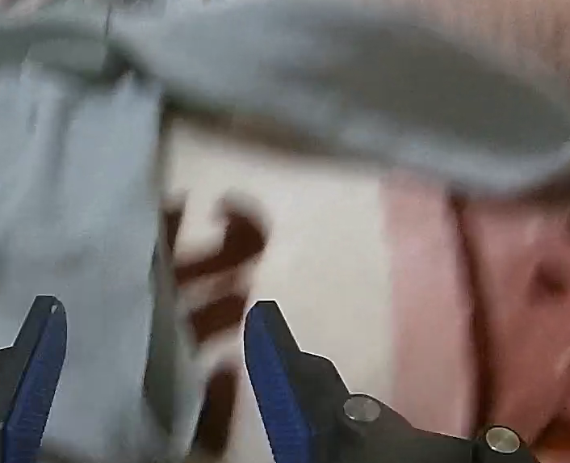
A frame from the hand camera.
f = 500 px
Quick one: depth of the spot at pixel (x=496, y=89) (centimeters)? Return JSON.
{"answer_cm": 22.0}

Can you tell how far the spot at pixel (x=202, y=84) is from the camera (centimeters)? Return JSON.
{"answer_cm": 24.4}

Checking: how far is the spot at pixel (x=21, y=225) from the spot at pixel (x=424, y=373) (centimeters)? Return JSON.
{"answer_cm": 17.1}

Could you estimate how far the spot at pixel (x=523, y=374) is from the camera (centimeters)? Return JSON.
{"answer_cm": 16.3}

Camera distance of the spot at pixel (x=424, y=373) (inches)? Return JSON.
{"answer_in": 6.5}

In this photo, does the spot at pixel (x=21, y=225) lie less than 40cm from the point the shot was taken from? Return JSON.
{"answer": true}

